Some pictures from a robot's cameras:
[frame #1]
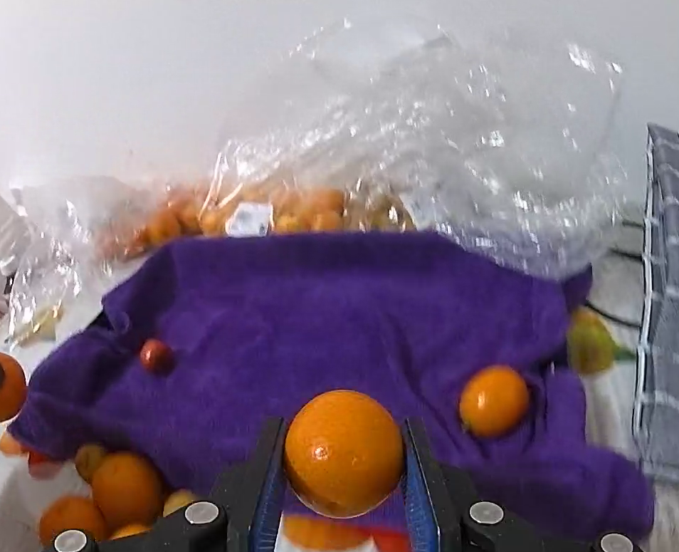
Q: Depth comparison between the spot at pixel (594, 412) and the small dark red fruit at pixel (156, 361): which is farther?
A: The small dark red fruit at pixel (156, 361).
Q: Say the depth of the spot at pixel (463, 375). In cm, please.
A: 24.0 cm.
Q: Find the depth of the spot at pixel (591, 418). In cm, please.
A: 20.3 cm.
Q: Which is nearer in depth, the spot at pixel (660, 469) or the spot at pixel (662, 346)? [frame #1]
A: The spot at pixel (660, 469).
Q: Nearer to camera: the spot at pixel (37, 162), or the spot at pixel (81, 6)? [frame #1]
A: The spot at pixel (81, 6).
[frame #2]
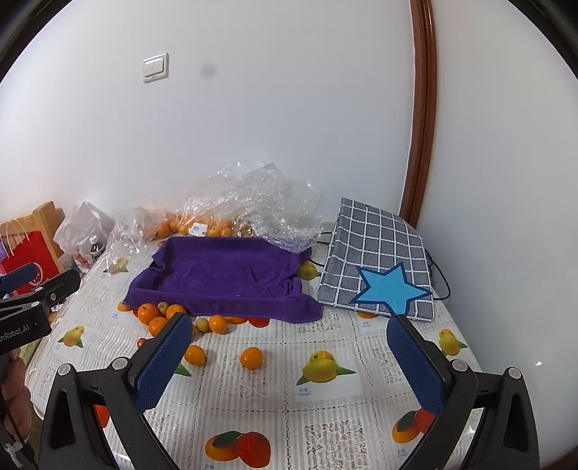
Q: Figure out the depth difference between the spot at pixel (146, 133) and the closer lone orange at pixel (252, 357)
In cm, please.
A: 28.3 cm.
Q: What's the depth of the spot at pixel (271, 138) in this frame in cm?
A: 62.0 cm.
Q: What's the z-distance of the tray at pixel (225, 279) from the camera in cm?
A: 47.2 cm.
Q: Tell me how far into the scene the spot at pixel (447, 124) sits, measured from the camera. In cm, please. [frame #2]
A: 47.3 cm.
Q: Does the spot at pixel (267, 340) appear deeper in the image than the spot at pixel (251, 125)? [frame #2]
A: Nope.
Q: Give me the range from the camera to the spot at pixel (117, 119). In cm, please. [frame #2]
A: 53.6 cm.
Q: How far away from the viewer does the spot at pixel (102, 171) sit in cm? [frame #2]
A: 61.3 cm.
